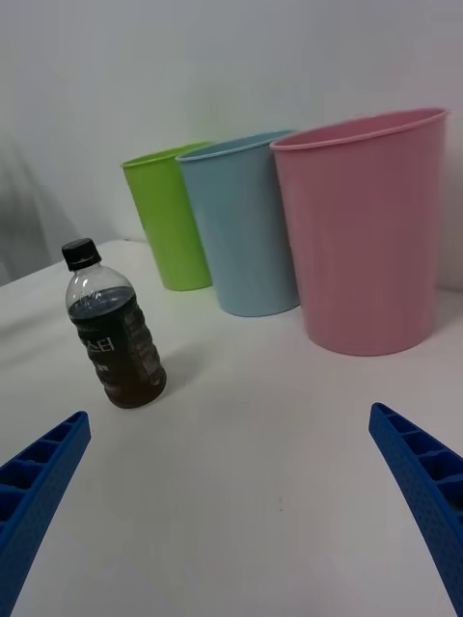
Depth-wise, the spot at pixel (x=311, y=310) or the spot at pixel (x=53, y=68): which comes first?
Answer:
The spot at pixel (x=311, y=310)
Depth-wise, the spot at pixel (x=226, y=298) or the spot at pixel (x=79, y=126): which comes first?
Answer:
The spot at pixel (x=226, y=298)
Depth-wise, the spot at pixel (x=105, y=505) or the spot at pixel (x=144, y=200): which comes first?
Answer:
The spot at pixel (x=105, y=505)
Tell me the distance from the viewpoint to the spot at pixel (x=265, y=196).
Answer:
About 17.9 inches
